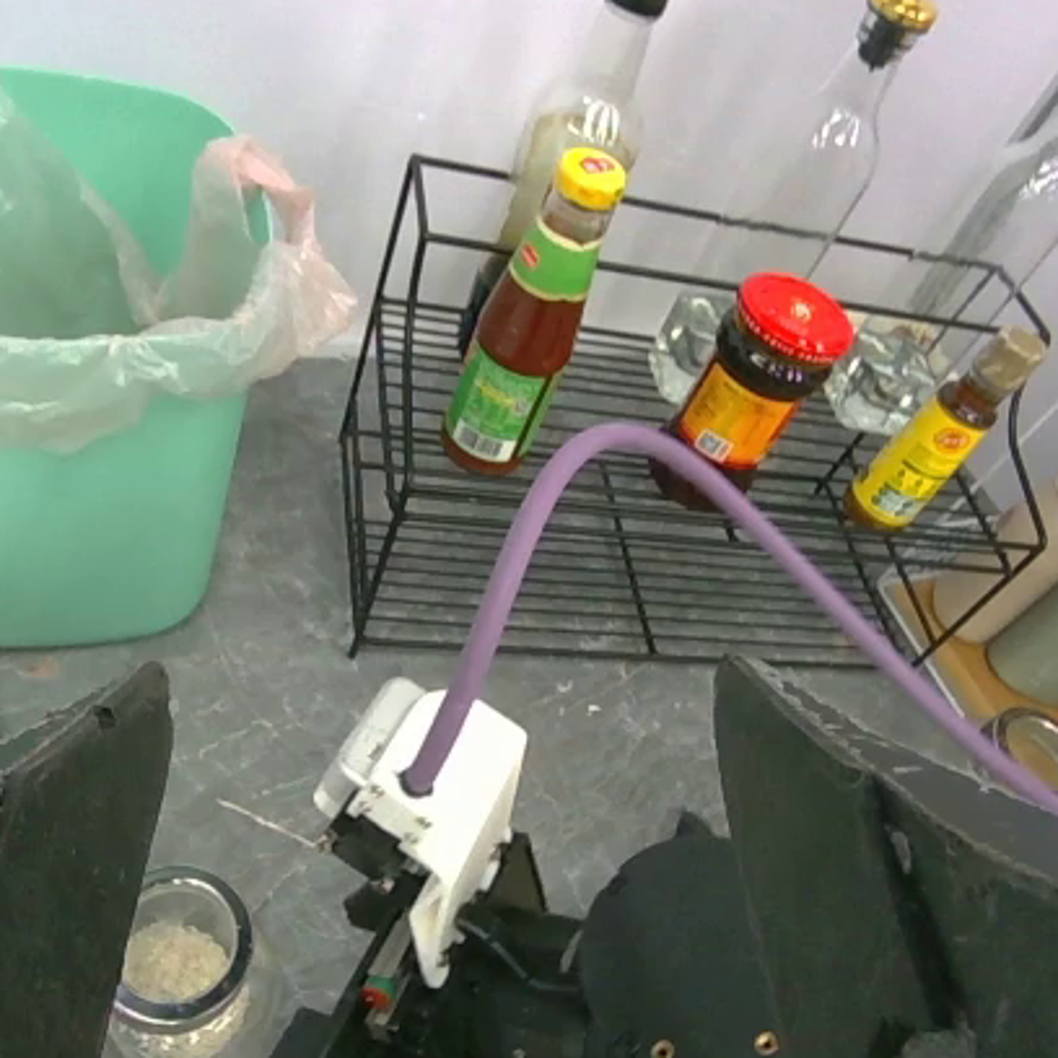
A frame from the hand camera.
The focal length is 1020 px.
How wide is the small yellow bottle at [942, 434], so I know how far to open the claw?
1.5 in.
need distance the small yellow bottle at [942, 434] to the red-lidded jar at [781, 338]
5.5 in.
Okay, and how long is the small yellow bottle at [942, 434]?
5.7 in.
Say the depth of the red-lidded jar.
20.6 in.
